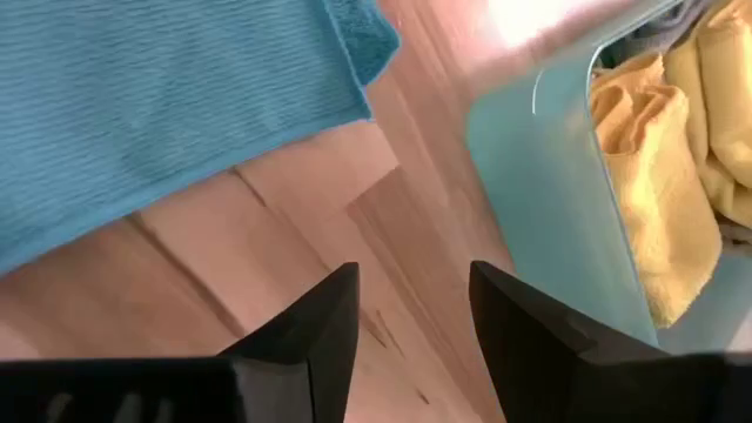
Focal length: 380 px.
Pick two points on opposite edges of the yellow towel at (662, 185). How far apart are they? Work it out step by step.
True size ≈ 14.1 cm
Edges: (626, 62), (695, 296)
Apparent size = √((695 - 626)² + (296 - 62)²) = 244 px
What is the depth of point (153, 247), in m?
0.122
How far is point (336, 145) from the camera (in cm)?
15.2
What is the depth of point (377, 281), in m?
0.164
